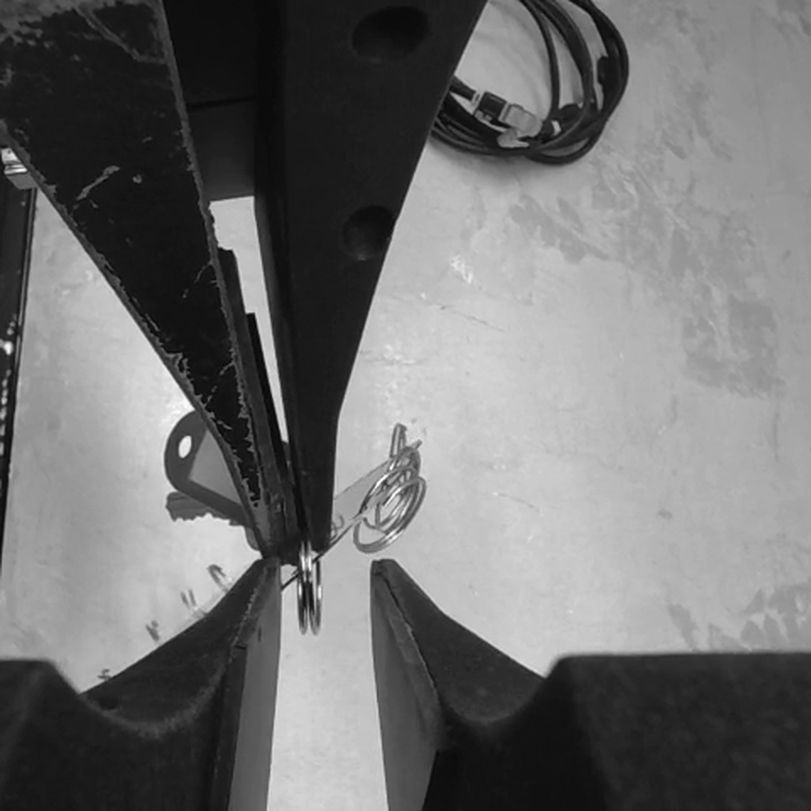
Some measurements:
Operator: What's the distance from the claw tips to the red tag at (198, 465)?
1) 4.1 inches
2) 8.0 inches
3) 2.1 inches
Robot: 3) 2.1 inches
